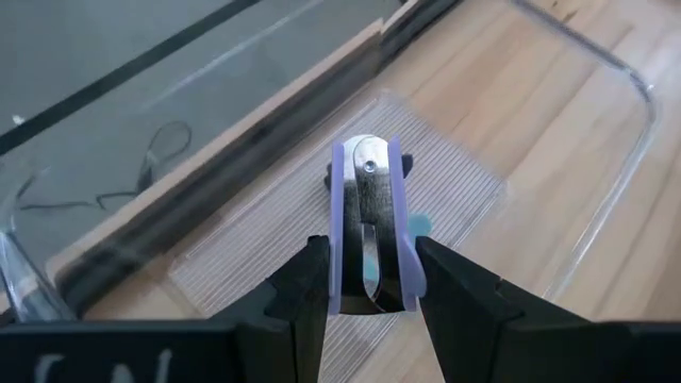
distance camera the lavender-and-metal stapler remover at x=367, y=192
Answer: About 105 millimetres.
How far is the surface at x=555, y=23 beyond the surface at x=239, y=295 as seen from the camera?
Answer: About 124 millimetres.
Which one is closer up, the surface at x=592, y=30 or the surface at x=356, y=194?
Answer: The surface at x=356, y=194.
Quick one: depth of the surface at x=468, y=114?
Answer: About 271 millimetres.
